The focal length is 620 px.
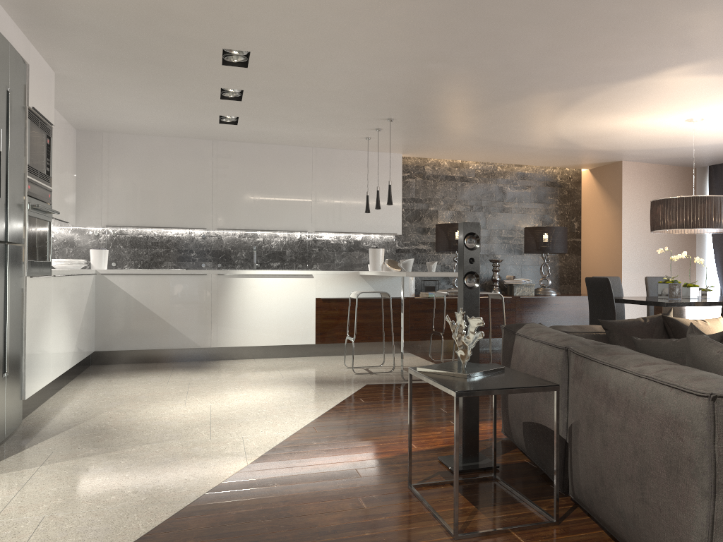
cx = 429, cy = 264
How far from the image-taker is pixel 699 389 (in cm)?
183

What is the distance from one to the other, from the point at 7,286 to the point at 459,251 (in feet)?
8.81

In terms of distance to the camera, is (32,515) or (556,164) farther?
(556,164)

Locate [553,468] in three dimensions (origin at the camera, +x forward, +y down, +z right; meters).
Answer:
(2.88, 0.95, 0.57)

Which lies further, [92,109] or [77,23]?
[92,109]

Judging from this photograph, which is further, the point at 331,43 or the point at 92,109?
the point at 92,109

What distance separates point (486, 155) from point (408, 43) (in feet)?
13.2

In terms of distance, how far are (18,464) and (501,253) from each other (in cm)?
649

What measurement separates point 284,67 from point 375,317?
11.7 ft

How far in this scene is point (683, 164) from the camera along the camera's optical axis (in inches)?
338

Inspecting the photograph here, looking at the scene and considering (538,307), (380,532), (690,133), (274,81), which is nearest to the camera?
(380,532)

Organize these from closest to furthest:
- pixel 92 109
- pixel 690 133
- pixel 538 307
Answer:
1. pixel 92 109
2. pixel 690 133
3. pixel 538 307

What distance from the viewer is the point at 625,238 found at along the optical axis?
27.2 feet

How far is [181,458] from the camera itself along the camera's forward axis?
3.32 meters

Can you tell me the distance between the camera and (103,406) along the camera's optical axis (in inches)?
180

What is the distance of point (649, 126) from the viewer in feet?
20.8

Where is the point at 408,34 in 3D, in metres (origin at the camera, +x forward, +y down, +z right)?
(3.90, -1.45, -0.13)

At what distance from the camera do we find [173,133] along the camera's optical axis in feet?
22.3

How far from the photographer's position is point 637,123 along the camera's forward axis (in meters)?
6.19

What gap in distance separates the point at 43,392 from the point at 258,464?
2.44m

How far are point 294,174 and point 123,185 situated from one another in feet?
6.13

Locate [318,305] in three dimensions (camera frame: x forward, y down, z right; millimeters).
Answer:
(7201, 469, -1296)

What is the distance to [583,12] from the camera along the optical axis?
3552 mm
